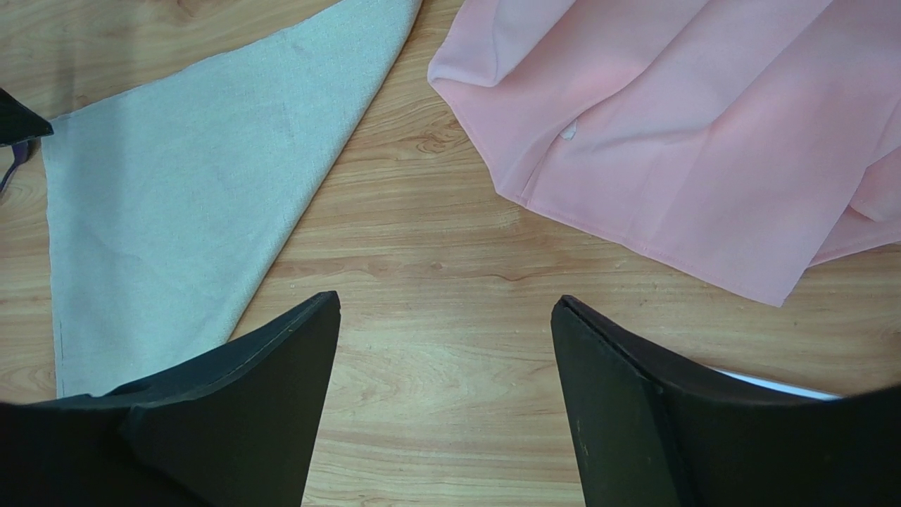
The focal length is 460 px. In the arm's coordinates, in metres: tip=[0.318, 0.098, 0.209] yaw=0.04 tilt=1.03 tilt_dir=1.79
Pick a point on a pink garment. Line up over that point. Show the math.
Pink garment: at (683, 124)
Where the gripper would land: (525, 306)
Gap right in the picture: about 0.108 m
Gap up in the picture: about 0.111 m
Picture right, in the arm's axes = (cos(yaw), sin(yaw)) = (cos(0.04), sin(0.04)) = (0.999, 0.040)
Picture up, in the arm's axes = (-sin(yaw), cos(yaw)) = (-0.040, 0.999)
Move = gap right * picture right + gap up * picture up = 0.108 * (0.999, 0.040) + 0.111 * (-0.040, 0.999) = (0.103, 0.115) m
New position = tip + move = (0.318, 0.098) + (0.103, 0.115) = (0.421, 0.213) m
Length of the move = sqrt(0.103^2 + 0.115^2) = 0.154 m
Already lined up (within 0.02 m)? 0.154 >= 0.02, so no
